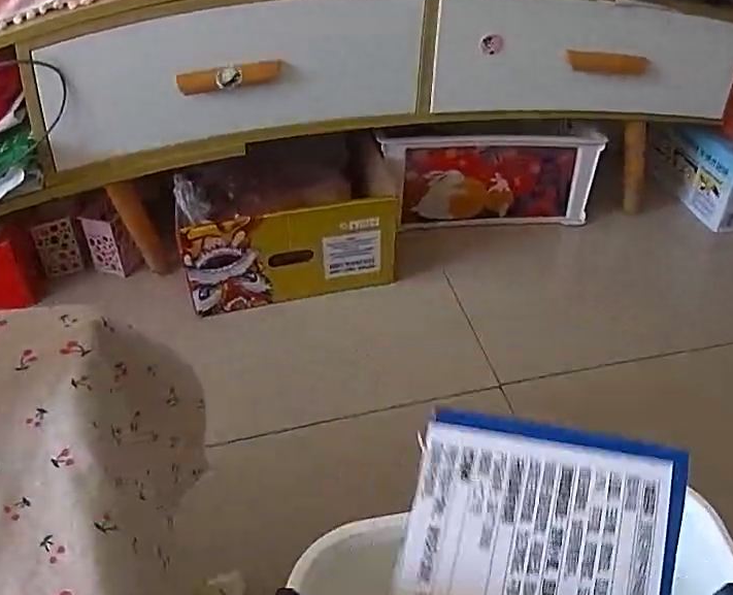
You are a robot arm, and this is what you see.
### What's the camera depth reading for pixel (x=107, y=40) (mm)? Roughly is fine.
Around 664 mm.

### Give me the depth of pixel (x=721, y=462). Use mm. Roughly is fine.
Approximately 616 mm.

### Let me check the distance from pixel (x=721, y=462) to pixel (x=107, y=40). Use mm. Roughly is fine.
It's about 862 mm.

